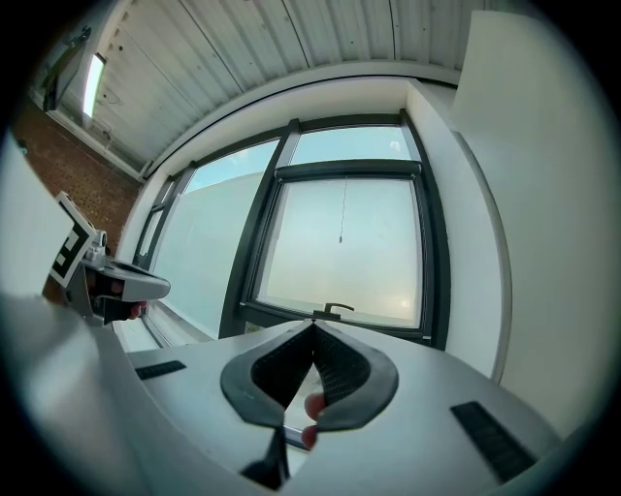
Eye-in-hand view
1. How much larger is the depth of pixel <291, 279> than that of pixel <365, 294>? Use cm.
about 10.7 centimeters
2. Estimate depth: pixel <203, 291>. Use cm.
about 83.8 centimeters
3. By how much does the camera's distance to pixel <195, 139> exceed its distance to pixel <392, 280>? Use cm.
about 60.5 centimeters
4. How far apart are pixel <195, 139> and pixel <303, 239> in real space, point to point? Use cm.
about 188.5 centimeters
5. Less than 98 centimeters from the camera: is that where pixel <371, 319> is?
yes
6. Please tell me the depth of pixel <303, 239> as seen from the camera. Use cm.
about 76.5 centimeters
